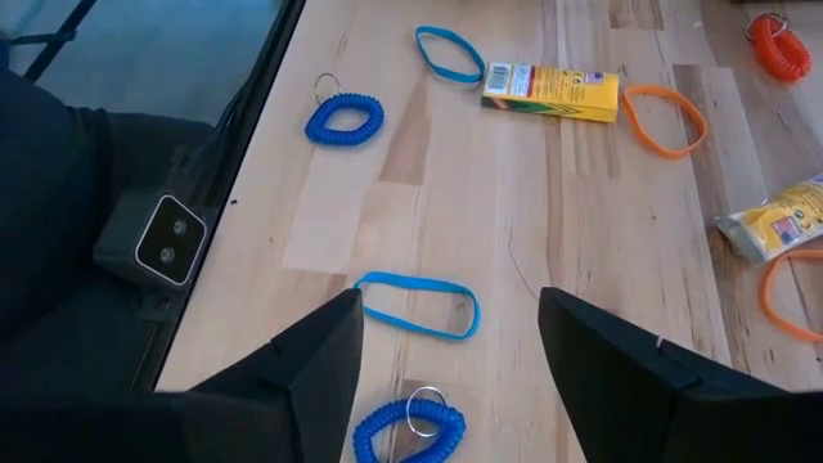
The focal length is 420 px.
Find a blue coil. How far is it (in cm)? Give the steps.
Location: (324, 135)
Endpoints: (310, 119), (383, 119)
Size in pixels = 383 - 310 = 73 px
Real size ≈ 5.4 cm
Depth = focal length · real size / size in pixels = 420 · 5.4 / 73 = 31.1 cm
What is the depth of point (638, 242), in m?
0.26
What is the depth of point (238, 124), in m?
0.32
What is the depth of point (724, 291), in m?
0.24
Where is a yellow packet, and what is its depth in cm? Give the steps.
Location: (773, 226)
Endpoints: (770, 201), (790, 248)
Size in pixels = √((790 - 770)² + (248 - 201)²) = 51 px
Real size ≈ 2.9 cm
Depth = focal length · real size / size in pixels = 420 · 2.9 / 51 = 23.9 cm
